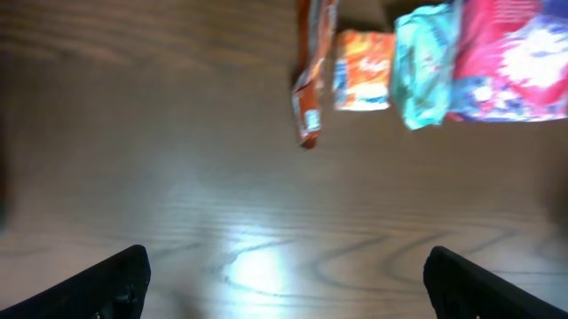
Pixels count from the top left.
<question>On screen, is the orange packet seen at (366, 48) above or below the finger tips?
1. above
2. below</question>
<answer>1</answer>
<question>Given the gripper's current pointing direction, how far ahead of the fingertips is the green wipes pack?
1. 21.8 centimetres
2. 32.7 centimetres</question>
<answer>1</answer>
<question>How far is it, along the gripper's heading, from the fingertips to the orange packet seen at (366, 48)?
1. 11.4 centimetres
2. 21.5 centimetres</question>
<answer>2</answer>
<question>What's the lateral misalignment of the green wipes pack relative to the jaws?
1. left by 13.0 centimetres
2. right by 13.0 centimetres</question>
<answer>2</answer>
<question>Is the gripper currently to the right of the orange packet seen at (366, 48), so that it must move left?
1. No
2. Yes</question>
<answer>1</answer>
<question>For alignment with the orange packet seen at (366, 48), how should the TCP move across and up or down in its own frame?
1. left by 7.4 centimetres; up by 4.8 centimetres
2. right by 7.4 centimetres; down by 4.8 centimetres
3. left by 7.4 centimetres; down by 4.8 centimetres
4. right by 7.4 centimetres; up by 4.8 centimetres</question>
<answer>4</answer>
